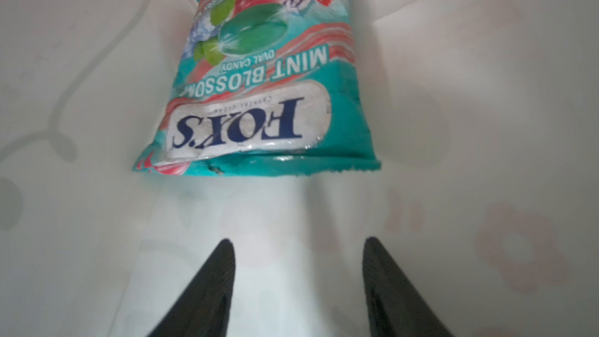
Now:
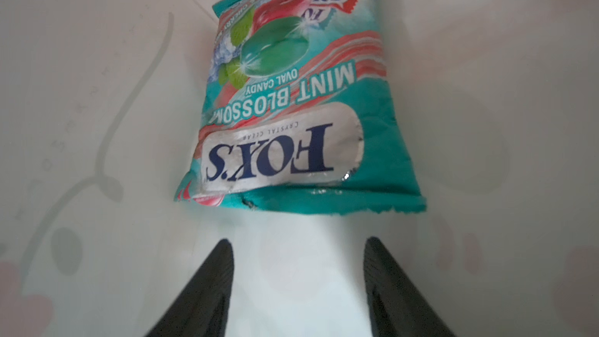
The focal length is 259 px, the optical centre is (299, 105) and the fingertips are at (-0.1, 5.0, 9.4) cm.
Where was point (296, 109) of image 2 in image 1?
[270, 86]
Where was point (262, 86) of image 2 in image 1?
[238, 65]
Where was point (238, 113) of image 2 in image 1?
[212, 87]
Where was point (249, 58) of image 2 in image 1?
[227, 38]
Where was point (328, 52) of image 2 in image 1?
[305, 36]
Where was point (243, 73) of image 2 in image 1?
[220, 51]
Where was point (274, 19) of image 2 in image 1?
[256, 4]
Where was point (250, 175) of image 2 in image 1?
[219, 142]
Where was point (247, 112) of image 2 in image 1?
[221, 87]
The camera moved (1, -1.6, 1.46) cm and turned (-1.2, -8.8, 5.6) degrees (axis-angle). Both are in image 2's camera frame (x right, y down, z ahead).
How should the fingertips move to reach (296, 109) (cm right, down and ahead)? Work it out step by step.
Match in image 1: (270, 86)
Lens distortion: small
Without the rotation = (270, 86) rotated by (1.2, 8.8, -5.6) degrees = (308, 82)
Shift in y = 82 - 109 = -27 px
Pixels from centre = 82 - 105 = -23 px
Depth = (focal length * move down - pixels from centre * move ahead) / shift = (259 * (-1.6) - (-23) * 1.46) / (-27) = (-414.4 - (-33.58)) / (-27) = -380.82 / (-27) = 14.1 cm
Right of the camera = (x - centre x) * depth / focal length = (296 - 299) * 14.1 / 259 = -0.2 cm
Down from the camera = (y - centre y) * depth / focal length = (109 - 105) * 14.1 / 259 = 0.2 cm
Offset = (right, down, depth) - fingertips = (-0.2, 0.2, 14.1) - (-0.1, 5.0, 9.4) = (-0.1, -4.8, 4.7) cm
Would closing now pinch that exact spot? no
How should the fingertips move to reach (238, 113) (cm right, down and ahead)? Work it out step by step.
Match in image 1: (212, 87)
Lens distortion: small, but non-square pixels can throw off triangulation
Depth ~ 16.2 cm
Right of the camera = (x - centre x) * depth / focal length = (238 - 299) * 16.2 / 259 = -3.8 cm
Down from the camera = (y - centre y) * depth / focal length = (113 - 105) * 16.2 / 259 = 0.5 cm
Offset = (right, down, depth) - fingertips = (-3.8, 0.5, 16.2) - (-0.1, 5.0, 9.4) = (-3.7, -4.5, 6.8) cm
Would closing now pinch that exact spot? no
